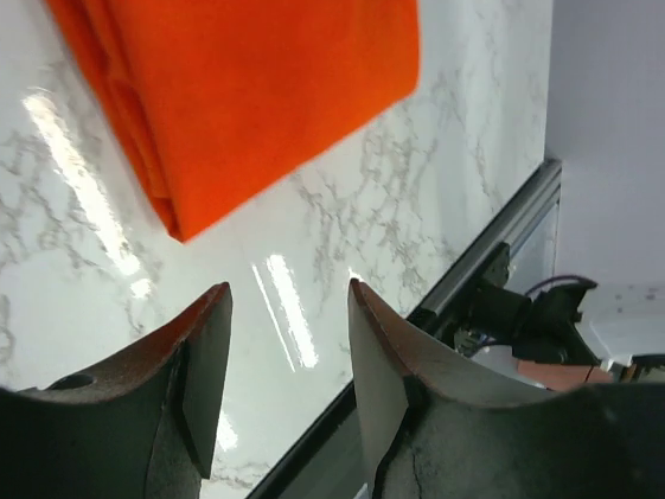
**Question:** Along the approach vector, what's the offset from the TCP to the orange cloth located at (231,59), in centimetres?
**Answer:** 13.3 centimetres

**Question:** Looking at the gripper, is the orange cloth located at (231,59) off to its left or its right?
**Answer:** Left

